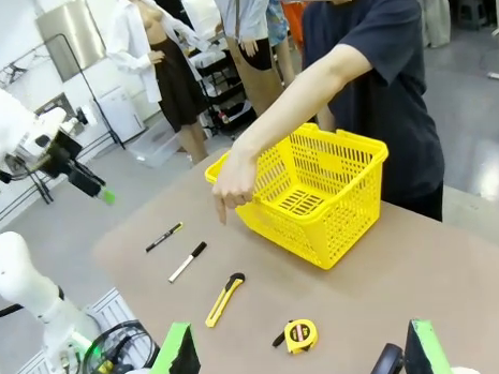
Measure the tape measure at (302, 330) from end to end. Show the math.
Physical span ≈ 6.9 cm
Edges: (288, 350), (311, 320)
Apparent span = √((311 - 288)² + (350 - 320)²) = 38 px
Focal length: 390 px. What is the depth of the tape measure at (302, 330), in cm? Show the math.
Depth = focal length · physical span / apparent span = 390 · 6.9 / 38 = 70.8 cm
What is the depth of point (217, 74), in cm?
327.4
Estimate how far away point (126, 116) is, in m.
4.196
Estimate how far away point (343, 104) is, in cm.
93.2
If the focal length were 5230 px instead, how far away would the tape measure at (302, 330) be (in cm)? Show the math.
Depth = focal length · physical span / apparent span = 5230 · 6.9 / 38 = 949.7 cm
